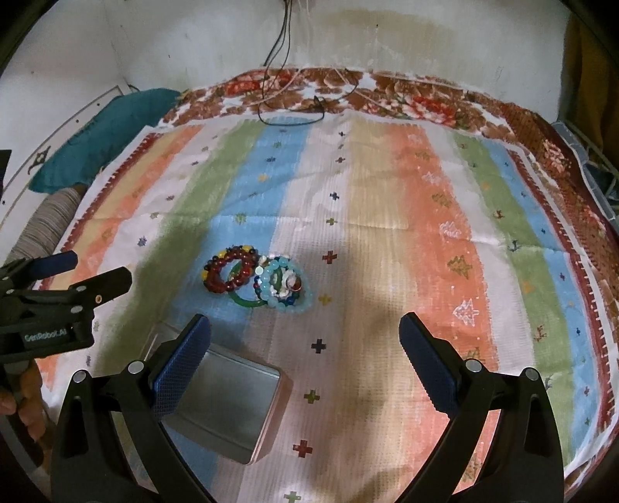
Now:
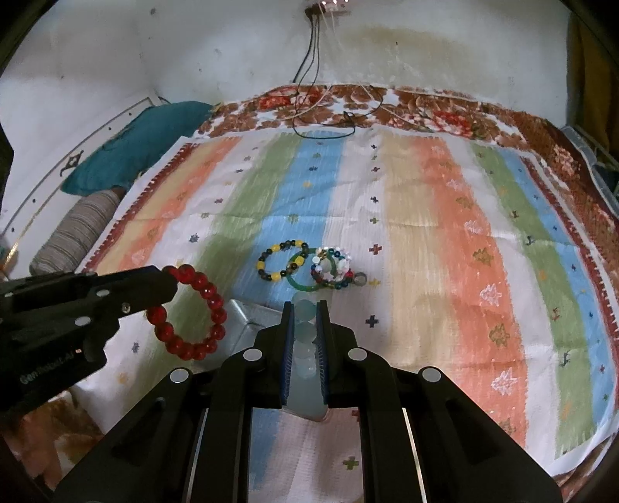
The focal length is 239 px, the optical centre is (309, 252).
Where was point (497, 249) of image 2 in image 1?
[477, 257]
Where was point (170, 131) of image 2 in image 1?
[134, 121]
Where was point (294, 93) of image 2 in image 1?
[264, 77]
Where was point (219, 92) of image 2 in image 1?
[188, 78]
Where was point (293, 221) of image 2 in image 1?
[240, 222]
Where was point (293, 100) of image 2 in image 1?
[262, 84]
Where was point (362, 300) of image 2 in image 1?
[309, 319]
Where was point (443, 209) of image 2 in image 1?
[415, 208]
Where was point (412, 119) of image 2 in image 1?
[389, 105]
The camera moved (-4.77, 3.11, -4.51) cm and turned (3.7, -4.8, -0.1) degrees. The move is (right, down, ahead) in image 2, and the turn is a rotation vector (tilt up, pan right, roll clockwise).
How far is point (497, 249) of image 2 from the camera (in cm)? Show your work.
In image 1: (477, 257)
Lens distortion: too large to triangulate
Estimated depth ≈ 31.8 cm
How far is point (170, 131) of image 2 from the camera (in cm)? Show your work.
In image 1: (134, 121)
Lens distortion: too large to triangulate
Estimated depth ≈ 73.3 cm
